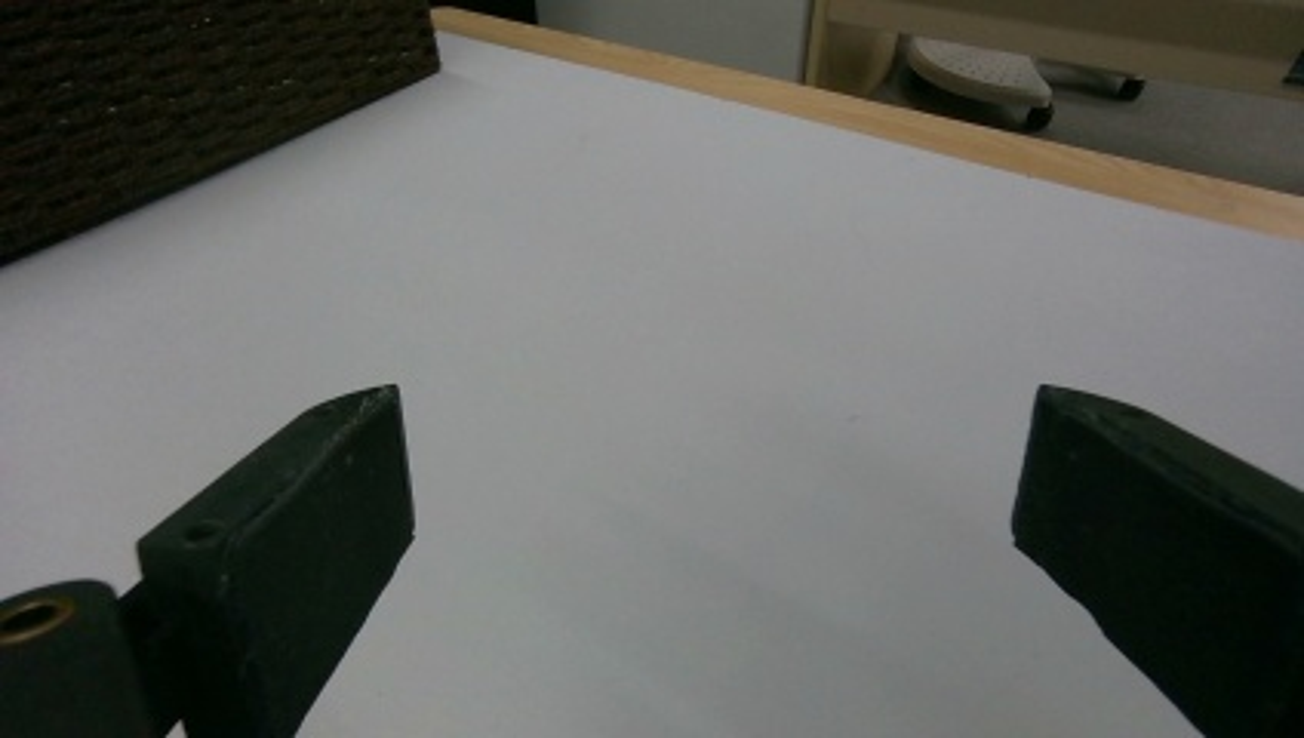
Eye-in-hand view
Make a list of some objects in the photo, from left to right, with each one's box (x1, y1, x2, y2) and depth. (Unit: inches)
1. dark brown woven basket: [0, 0, 440, 264], 13.9 in
2. office chair base: [907, 37, 1052, 108], 65.4 in

